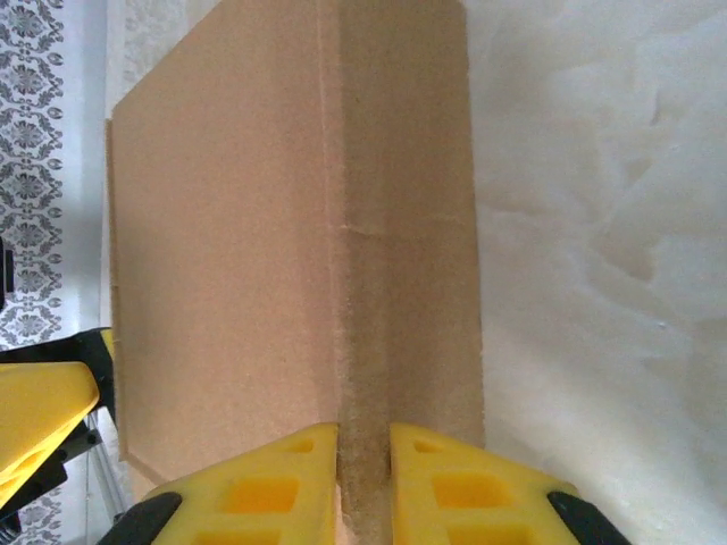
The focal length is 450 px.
[request] The point at (351, 64) or the paper box seen at (227, 250): which one is nearer the camera?
[reply] point at (351, 64)
[request] How much farther into the scene does the point at (67, 343) lie than the point at (458, 351)? In cm, please. Number only.
[reply] 13.5
[request] What's the front-to-back distance from the point at (377, 367) to the point at (70, 169), relative to the camera? In cm, please. Number only.
[reply] 46.1
[request] Tell me how far into the scene the point at (381, 216) sits, measured from the camera. In cm, please. Number only.
[reply] 9.2
[request] Say the depth of the point at (550, 252). In cm, please. Number only.
[reply] 10.8
